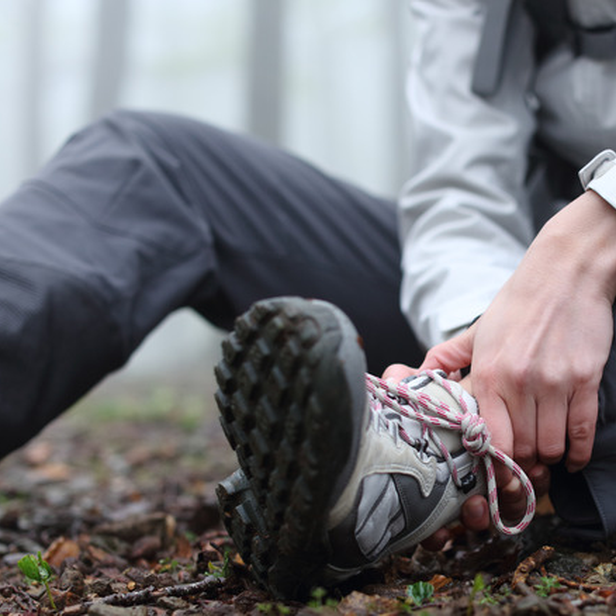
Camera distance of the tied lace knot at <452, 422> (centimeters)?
Approx. 92.6 centimeters
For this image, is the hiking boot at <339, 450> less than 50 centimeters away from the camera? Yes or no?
No
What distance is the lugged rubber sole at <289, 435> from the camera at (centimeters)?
Approx. 84.2 centimeters
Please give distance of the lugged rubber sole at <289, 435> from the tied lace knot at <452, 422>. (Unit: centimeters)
Approx. 13.1 centimeters
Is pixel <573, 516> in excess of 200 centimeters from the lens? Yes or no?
No
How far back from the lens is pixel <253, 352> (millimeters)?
Approx. 854 millimeters
